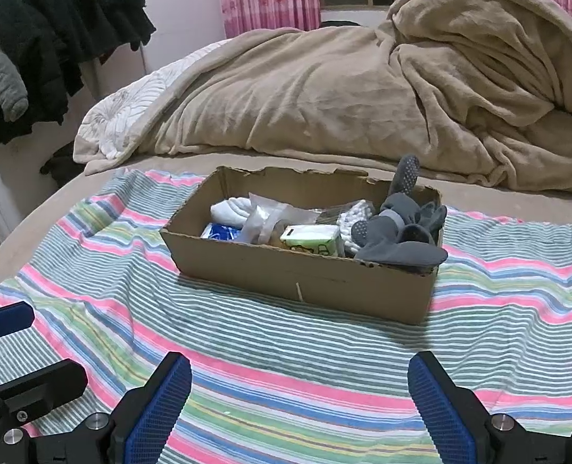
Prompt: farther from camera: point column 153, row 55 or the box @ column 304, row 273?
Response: point column 153, row 55

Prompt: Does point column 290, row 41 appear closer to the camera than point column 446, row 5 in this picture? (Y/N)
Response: N.

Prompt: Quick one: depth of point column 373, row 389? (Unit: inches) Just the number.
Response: 8.8

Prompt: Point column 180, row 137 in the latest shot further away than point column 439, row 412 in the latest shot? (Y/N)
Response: Y.

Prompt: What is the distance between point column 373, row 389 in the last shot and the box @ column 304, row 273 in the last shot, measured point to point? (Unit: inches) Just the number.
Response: 4.3

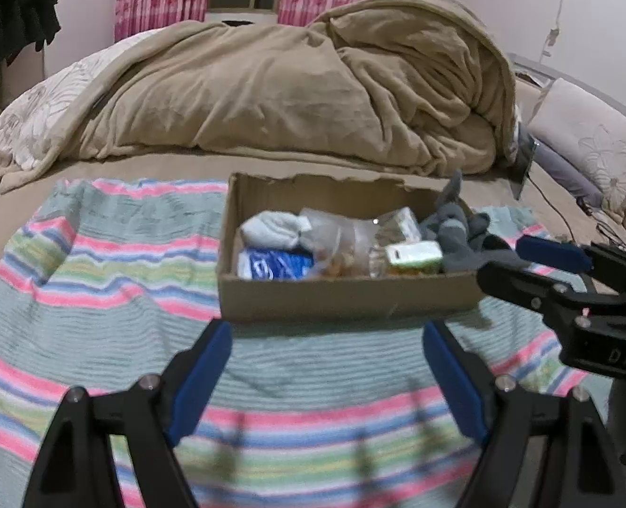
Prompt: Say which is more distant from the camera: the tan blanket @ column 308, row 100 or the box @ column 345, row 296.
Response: tan blanket

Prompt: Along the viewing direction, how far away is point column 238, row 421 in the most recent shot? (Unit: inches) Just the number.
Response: 7.0

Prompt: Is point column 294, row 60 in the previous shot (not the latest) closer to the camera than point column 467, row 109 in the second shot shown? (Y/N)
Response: N.

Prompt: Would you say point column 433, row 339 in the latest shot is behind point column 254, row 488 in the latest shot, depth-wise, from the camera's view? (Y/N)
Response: N.

